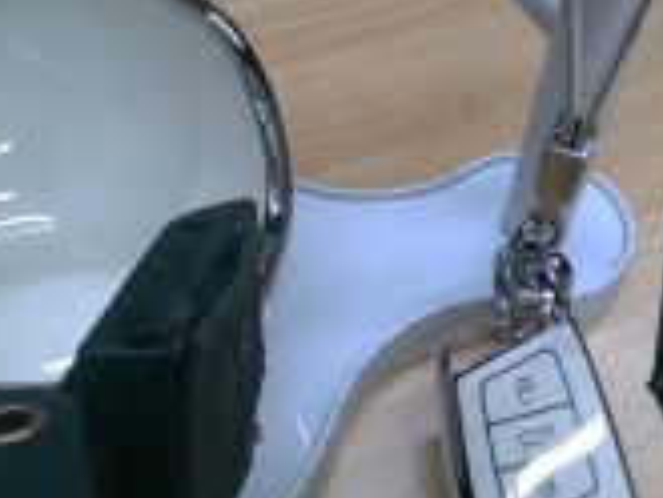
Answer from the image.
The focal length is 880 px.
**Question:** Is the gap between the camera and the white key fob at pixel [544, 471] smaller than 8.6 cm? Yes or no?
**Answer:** no

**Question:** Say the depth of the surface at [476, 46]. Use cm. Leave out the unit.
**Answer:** 32.7

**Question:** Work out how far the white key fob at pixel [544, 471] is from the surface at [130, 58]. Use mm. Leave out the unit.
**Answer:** 135

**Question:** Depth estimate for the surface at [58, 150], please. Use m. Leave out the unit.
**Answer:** 0.220

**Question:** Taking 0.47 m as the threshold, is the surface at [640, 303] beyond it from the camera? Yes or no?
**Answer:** no

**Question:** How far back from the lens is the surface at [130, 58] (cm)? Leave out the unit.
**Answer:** 20.7

